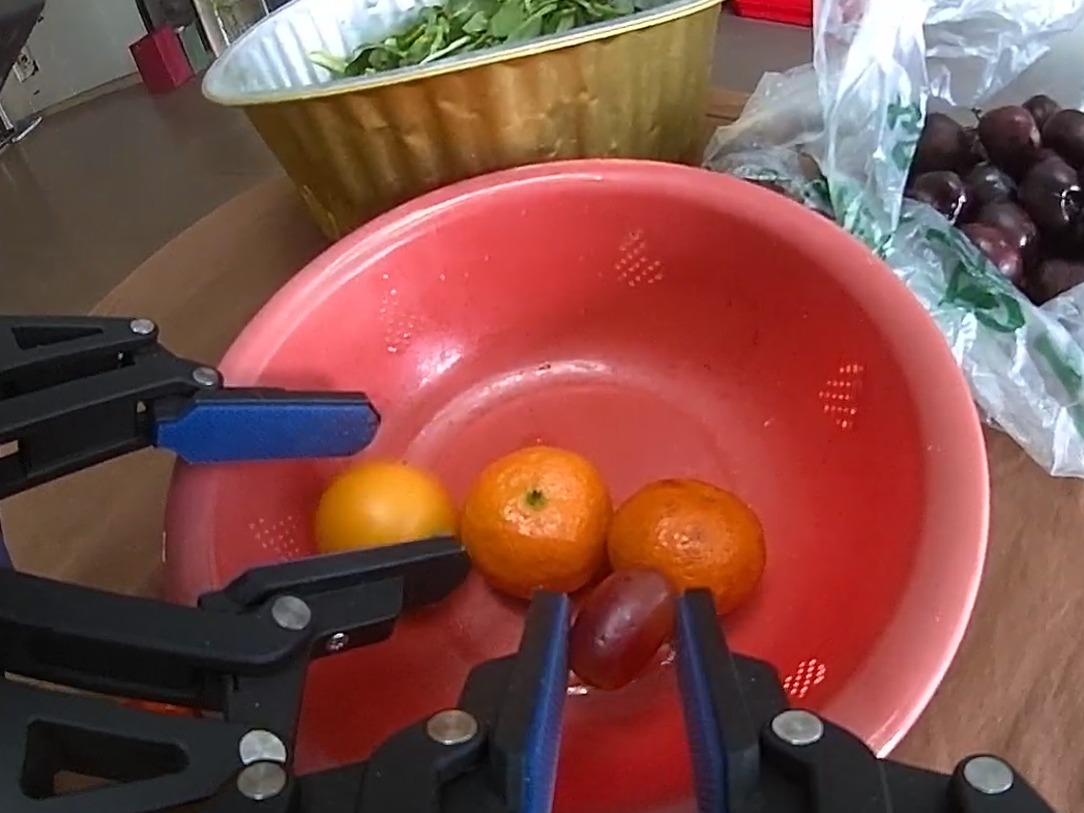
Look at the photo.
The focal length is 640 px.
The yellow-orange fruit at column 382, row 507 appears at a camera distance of 149 mm.
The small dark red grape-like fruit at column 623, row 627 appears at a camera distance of 122 mm.
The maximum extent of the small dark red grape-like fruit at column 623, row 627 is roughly 27 mm.
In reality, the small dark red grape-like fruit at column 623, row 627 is 18 mm wide.
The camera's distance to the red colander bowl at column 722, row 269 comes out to 185 mm.
